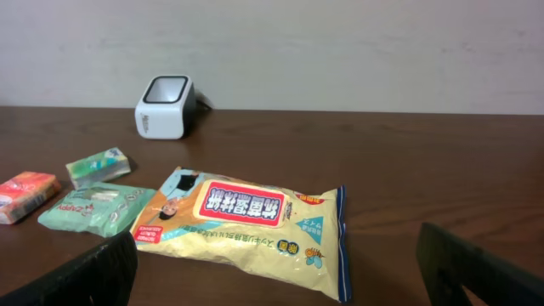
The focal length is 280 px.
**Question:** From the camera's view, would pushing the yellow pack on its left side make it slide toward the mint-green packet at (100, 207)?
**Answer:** no

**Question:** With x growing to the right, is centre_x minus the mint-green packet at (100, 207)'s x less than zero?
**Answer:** no

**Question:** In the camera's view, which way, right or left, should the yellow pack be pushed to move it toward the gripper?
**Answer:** right

